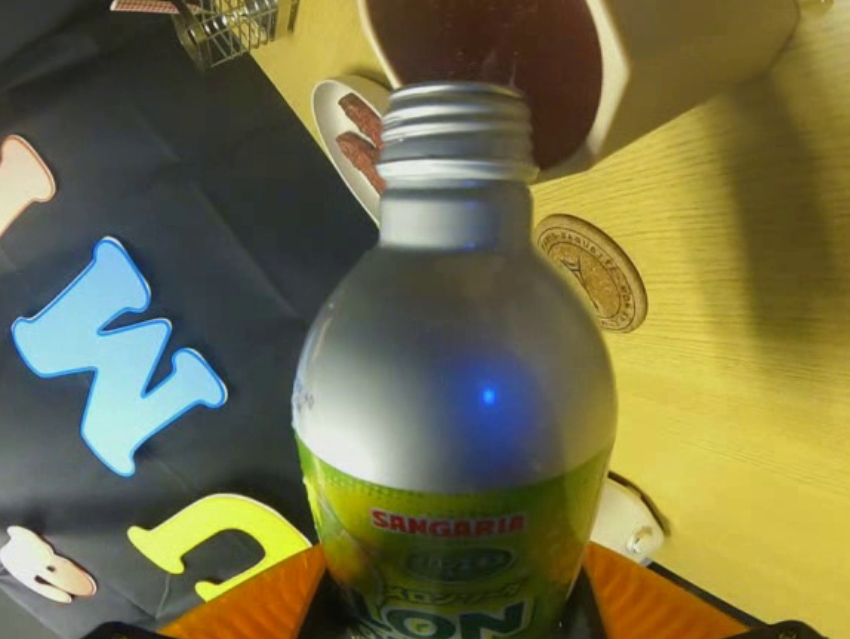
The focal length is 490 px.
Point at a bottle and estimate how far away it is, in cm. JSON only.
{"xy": [452, 393], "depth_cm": 7.4}
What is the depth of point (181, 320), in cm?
65.5
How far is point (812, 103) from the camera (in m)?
0.109
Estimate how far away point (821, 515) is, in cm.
24.4
